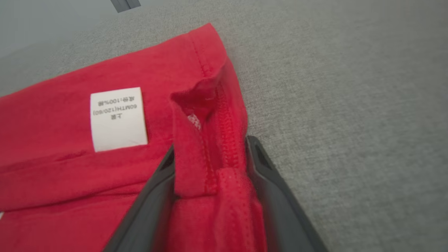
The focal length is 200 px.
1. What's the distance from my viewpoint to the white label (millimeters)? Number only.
105
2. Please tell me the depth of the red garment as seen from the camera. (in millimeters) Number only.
100
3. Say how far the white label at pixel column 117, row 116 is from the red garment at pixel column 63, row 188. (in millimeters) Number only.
46
